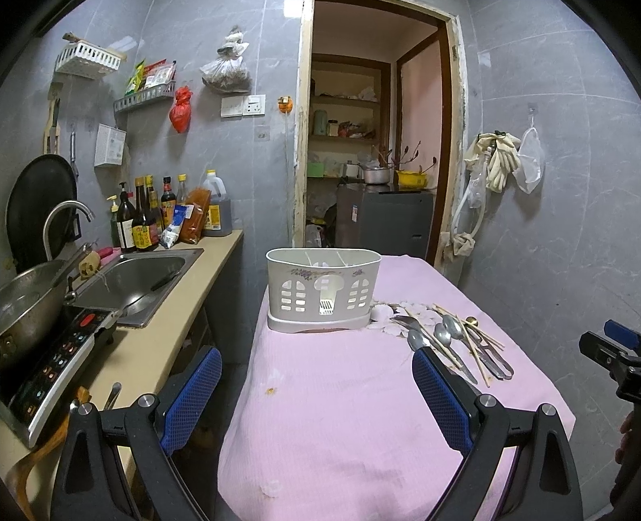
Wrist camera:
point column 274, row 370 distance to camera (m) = 0.328
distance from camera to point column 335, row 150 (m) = 2.153
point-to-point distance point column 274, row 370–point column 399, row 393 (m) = 0.180
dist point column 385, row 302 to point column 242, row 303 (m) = 0.768
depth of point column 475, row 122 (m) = 0.877
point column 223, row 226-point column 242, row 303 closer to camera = point column 223, row 226
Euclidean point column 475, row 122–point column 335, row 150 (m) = 1.451
